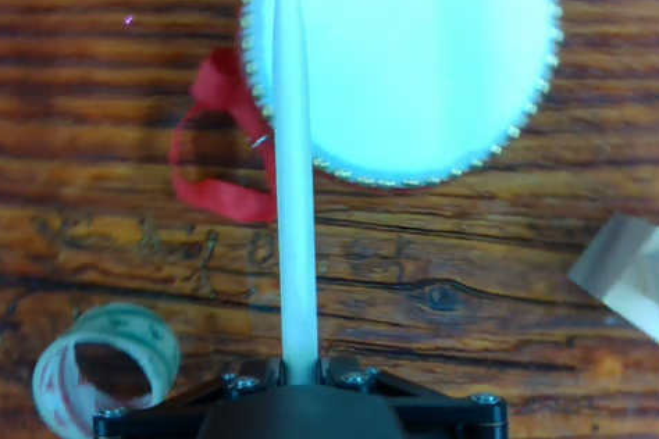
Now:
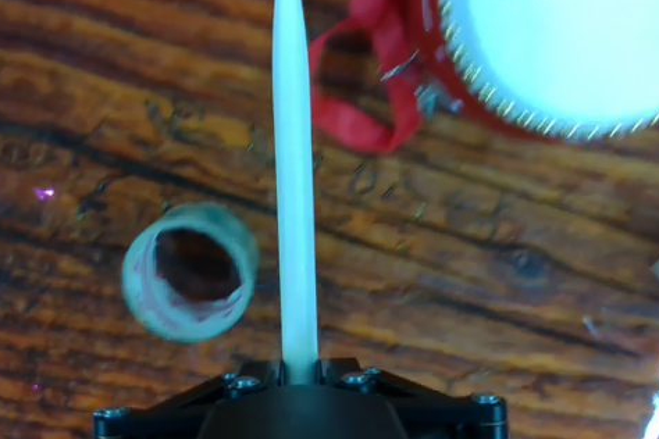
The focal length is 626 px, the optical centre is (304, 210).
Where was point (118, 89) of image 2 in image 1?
[5, 212]
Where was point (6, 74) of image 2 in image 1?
out of view
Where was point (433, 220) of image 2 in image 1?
[338, 273]
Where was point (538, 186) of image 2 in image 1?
[433, 220]
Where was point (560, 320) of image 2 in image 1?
[488, 347]
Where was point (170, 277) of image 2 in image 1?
[96, 380]
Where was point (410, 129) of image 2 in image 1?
hidden
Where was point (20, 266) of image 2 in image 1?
out of view
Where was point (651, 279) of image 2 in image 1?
[569, 289]
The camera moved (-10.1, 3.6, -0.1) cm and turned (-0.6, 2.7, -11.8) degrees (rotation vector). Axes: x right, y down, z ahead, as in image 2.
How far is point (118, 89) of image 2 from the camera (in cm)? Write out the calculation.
Same point in image 1: (5, 212)
Lens distortion: small
Without the rotation = (5, 212) rotated by (0.6, -2.7, 11.8) degrees = (-25, 140)
Parallax in x = -25 - 118 = -143 px
Pixels from centre = -25 - 304 = -329 px
Depth = (focal length * move right - pixels from centre * move ahead) / parallax = (626 * (-10.1) - (-329) * (-0.1)) / (-143) = (-6322.6 - 32.9) / (-143) = -6355.5 / (-143) = 44.4 cm
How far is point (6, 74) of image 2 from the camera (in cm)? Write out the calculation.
Same point in image 1: out of view, so can't triangulate
Estimated depth: about 44.4 cm
